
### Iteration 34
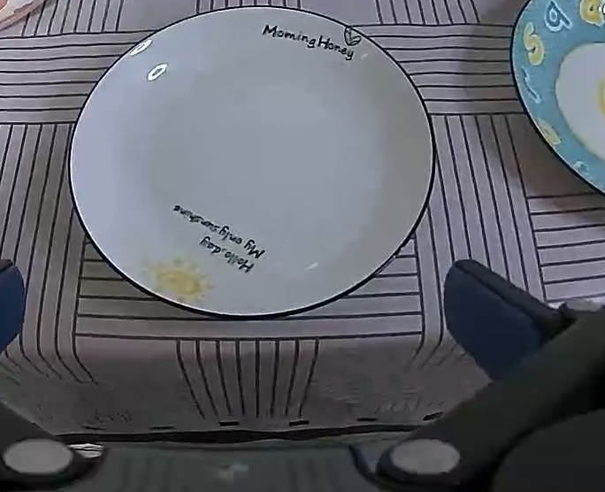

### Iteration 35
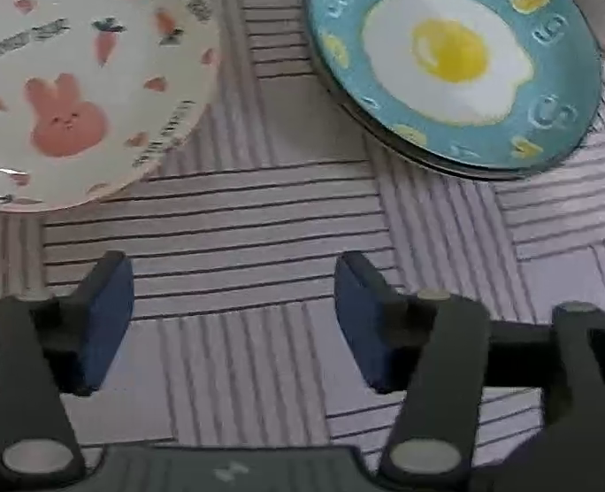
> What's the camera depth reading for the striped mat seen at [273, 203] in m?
0.360 metres
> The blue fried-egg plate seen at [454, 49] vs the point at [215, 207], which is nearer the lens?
the point at [215, 207]
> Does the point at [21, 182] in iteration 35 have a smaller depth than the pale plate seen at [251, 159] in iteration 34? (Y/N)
Y
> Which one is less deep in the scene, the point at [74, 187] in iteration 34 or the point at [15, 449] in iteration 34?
the point at [15, 449] in iteration 34
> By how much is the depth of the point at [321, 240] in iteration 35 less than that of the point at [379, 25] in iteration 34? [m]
0.091 metres
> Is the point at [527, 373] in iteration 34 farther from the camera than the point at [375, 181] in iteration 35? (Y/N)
N
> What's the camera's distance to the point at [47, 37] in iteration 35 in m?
0.364 metres
